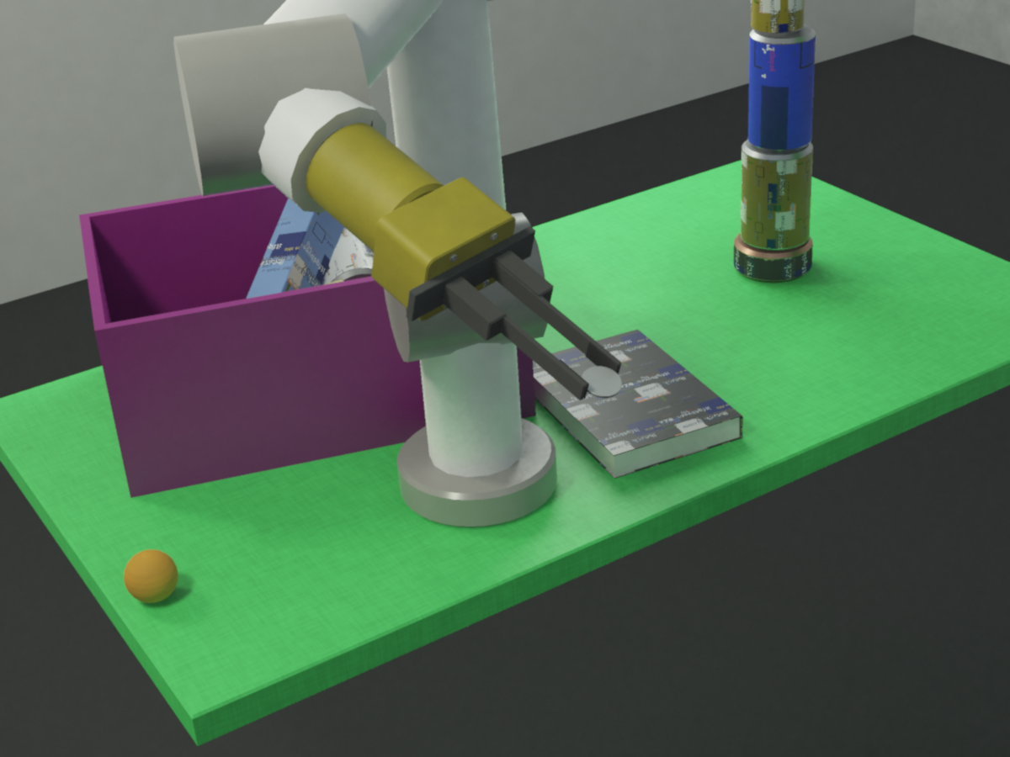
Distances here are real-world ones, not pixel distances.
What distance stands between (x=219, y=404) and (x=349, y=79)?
45.7cm

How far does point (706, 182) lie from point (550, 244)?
25.2 centimetres

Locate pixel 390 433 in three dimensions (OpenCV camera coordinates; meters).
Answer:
(-0.105, 0.051, 1.457)

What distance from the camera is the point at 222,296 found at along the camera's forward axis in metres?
1.620

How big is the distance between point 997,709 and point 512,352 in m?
1.370

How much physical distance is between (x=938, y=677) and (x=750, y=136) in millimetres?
1124

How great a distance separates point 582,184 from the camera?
13.702 feet

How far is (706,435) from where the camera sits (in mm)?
1419

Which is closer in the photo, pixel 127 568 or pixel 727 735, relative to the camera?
pixel 127 568

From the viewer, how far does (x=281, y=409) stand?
1413 millimetres

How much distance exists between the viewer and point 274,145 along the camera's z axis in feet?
3.321

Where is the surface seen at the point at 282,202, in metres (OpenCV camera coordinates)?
(-0.224, -0.178, 1.590)

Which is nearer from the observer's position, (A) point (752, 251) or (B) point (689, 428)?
(B) point (689, 428)

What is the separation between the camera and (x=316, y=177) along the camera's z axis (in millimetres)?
1007

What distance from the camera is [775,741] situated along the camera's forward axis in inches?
91.41

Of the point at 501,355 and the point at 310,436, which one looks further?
the point at 310,436

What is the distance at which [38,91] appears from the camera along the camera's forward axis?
3607 mm
